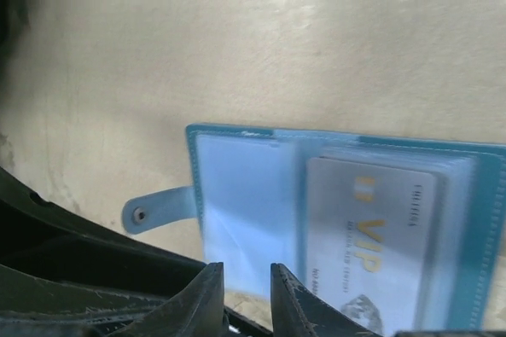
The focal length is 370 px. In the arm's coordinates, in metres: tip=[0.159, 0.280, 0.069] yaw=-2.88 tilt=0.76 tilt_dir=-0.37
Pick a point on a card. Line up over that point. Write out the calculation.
Card: pixel (372, 202)
Where the gripper would land: (306, 232)
Offset right in the picture ≈ 0.030 m
Offset up in the picture ≈ 0.023 m
Picture right, in the arm's axes = (cos(yaw), sin(yaw)) = (cos(-2.88), sin(-2.88)) = (-0.966, -0.259)
Picture up, in the arm's axes = (-sin(yaw), cos(yaw)) = (0.259, -0.966)
Move = offset right × picture right + offset up × picture up = 0.030 × (-0.966, -0.259) + 0.023 × (0.259, -0.966) = (-0.023, -0.030) m
Goal = tip + move = (0.159, 0.280) + (-0.023, -0.030) = (0.136, 0.250) m
Length of the move = √((-0.023)² + (-0.030)²) = 0.038 m
Lined up before moving (within 0.02 m)? 0.038 ≥ 0.02, so no
